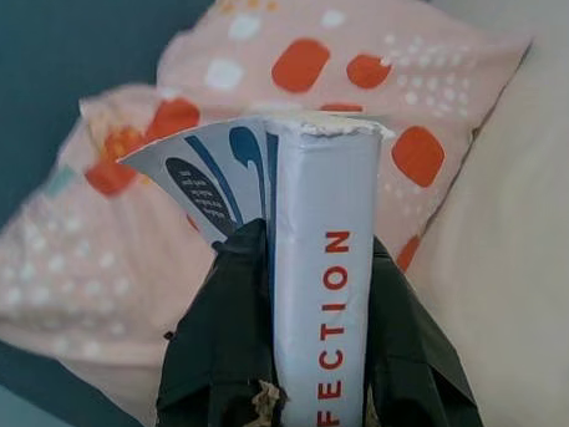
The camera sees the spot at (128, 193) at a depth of 43 cm.
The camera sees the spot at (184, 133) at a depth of 13 cm.
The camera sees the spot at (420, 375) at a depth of 7 cm.
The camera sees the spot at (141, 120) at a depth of 46 cm.
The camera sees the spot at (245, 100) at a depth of 48 cm.
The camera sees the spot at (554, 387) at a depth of 38 cm.
